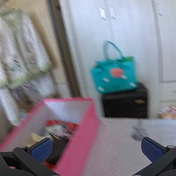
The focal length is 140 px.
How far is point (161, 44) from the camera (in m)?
0.898
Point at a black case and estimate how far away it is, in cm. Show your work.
Position in the image: (125, 101)
Edges: (101, 100), (148, 100)
Size in the image = 148 − 101 = 47 px
Physical size ≈ 33.5 cm
Distance = focal length × physical size ÷ size in the image = 140 × 33.5 ÷ 47 = 99.8 cm
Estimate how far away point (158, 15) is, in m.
0.786
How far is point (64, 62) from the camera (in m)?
1.281
